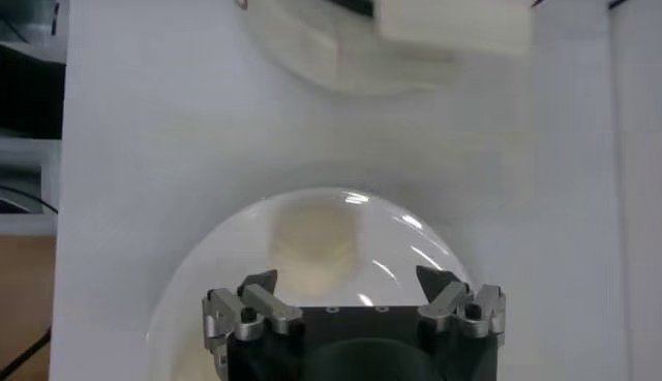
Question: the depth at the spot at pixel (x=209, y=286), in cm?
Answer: 30.1 cm

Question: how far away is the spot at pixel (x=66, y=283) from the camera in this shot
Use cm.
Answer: 29.7 cm

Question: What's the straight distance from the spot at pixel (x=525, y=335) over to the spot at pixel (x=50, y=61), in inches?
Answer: 39.1 in

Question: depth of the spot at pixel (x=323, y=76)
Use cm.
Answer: 34.7 cm

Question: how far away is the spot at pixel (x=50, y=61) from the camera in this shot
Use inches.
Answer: 28.5 in

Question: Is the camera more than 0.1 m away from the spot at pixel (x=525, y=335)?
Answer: Yes

